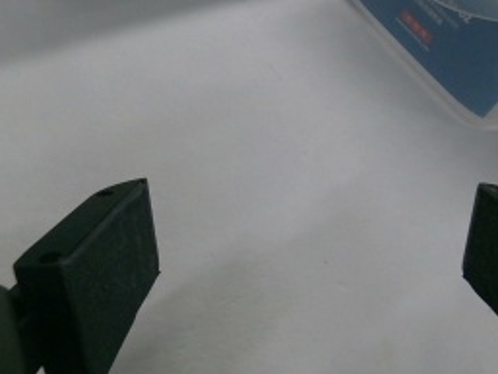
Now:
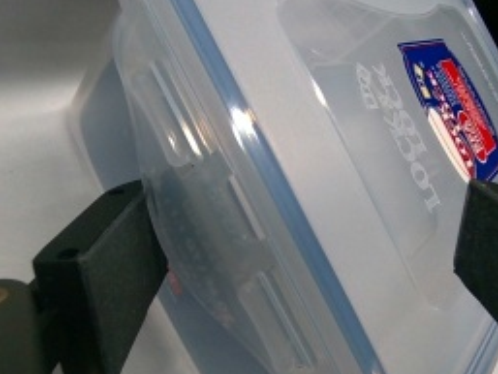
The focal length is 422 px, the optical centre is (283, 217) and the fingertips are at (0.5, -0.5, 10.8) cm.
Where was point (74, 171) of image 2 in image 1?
[349, 15]
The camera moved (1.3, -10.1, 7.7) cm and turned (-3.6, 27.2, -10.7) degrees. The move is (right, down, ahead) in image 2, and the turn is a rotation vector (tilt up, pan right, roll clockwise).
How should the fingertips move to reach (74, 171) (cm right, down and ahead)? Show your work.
In image 1: (349, 15)
Lens distortion: small
With the camera's turn undone = (349, 15) rotated by (3.6, -27.2, 10.7) degrees = (186, -26)
Disparity in y = -26 - 171 = -197 px
Pixels from centre = -26 - 217 = -243 px
Depth = (focal length * move down - pixels from centre * move ahead) / disparity = (422 * (-10.1) - (-243) * 7.7) / (-197) = (-4262.2 - (-1871.1)) / (-197) = -2391.1 / (-197) = 12.1 cm
Right of the camera = (x - centre x) * depth / focal length = (74 - 283) * 12.1 / 422 = -6.0 cm
Down from the camera = (y - centre y) * depth / focal length = (171 - 217) * 12.1 / 422 = -1.3 cm
From the fingertips = (right, down, depth) - fingertips = (-6.0, -1.3, 12.1) - (0.5, -0.5, 10.8) = (-6.5, -0.8, 1.3) cm
Would the fingertips close on that exact spot? no
